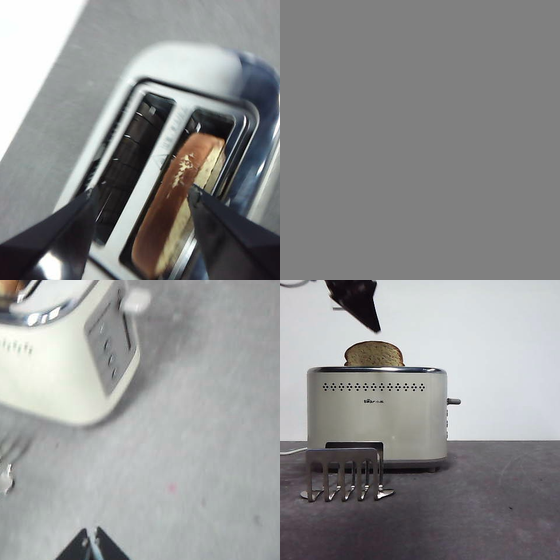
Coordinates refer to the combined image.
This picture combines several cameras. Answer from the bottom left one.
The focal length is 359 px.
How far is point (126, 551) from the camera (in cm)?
38.0
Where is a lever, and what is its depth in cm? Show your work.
Position in the image: (137, 300)
Edge pixels: (124, 298), (149, 305)
Size in pixels = √((149 − 124)² + (305 − 298)²) = 26 px
Actual size ≈ 2.5 cm
Distance = focal length × actual size / size in pixels = 359 × 2.5 / 26 = 34.5 cm
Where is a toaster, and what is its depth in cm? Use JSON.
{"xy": [33, 346], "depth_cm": 33.9}
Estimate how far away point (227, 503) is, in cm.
37.8
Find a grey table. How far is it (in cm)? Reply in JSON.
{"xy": [228, 477], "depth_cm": 39.1}
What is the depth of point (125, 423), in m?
0.46
